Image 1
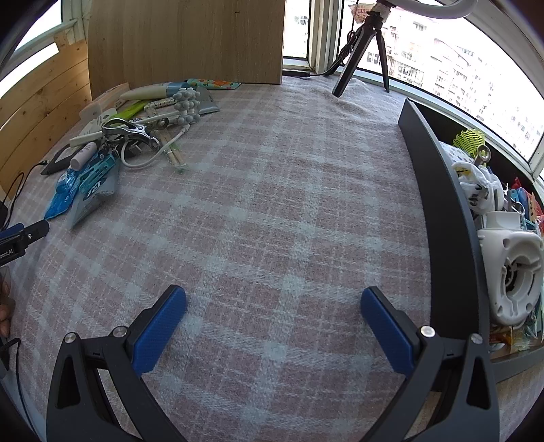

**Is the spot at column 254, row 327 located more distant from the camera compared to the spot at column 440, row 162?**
no

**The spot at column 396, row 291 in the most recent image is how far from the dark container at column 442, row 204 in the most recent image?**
About 75 mm apart.

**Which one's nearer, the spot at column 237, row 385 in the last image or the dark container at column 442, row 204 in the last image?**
Looks like the spot at column 237, row 385 in the last image.

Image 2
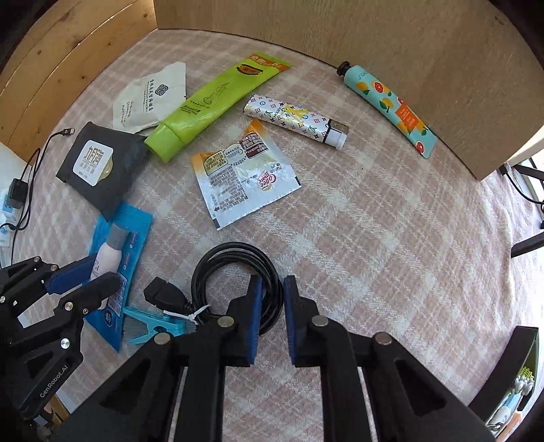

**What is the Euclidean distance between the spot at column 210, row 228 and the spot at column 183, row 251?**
They're about 25 mm apart.

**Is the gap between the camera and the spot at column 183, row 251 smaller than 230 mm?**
yes

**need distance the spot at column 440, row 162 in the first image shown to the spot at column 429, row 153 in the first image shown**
Roughly 26 mm in a straight line.

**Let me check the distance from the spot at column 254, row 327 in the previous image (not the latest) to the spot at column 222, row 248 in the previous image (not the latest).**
The distance is about 53 mm.

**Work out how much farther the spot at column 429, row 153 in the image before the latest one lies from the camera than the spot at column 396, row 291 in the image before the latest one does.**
It's 33 mm deeper.

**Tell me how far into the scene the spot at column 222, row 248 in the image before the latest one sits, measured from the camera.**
I'd estimate 129 mm.

